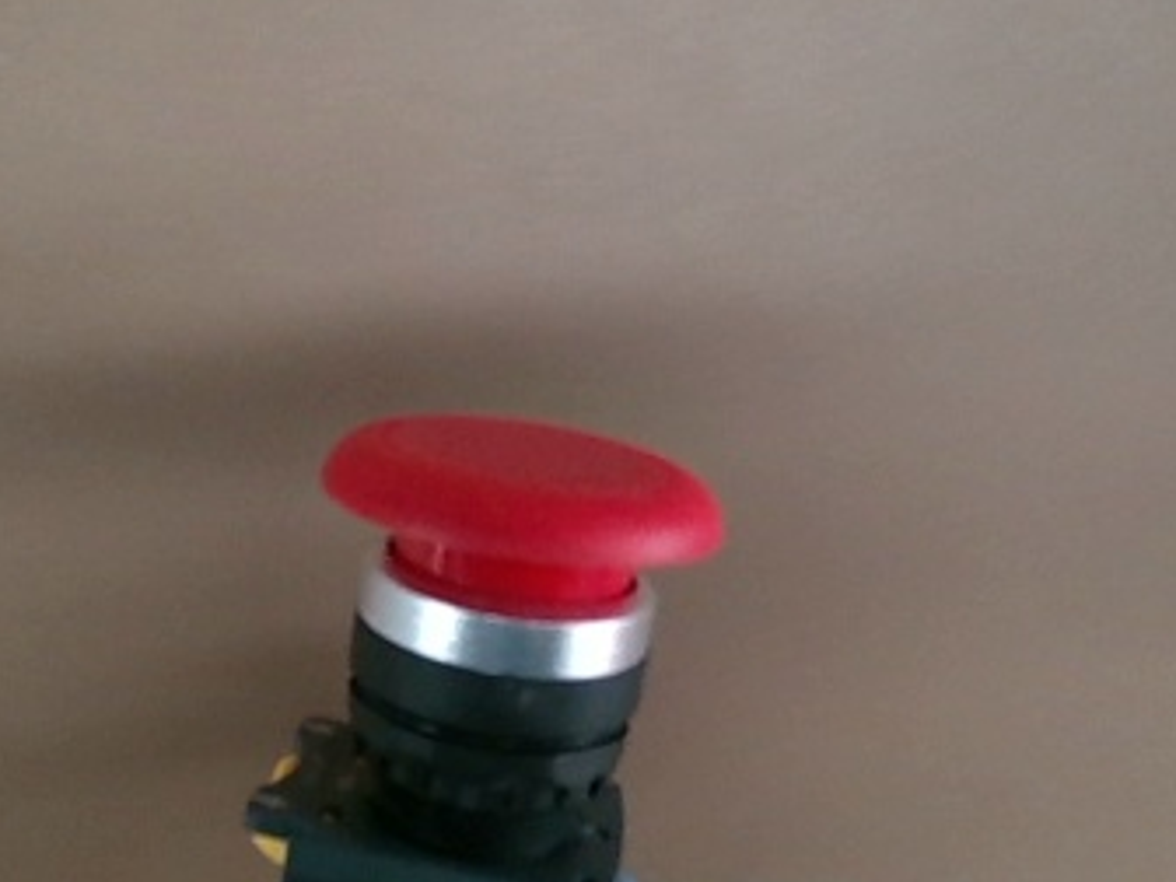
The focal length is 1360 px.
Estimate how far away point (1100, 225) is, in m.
0.309
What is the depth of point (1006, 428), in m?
0.320
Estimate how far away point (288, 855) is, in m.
0.135
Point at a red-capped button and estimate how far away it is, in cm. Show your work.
Position in the image: (512, 512)
Edges: (334, 494), (720, 542)
Size in the image = sqrt((720 - 334)**2 + (542 - 494)**2) = 389 px
Actual size ~ 3.9 cm
Depth = focal length * actual size / size in the image = 1360 * 3.9 / 389 = 13.6 cm
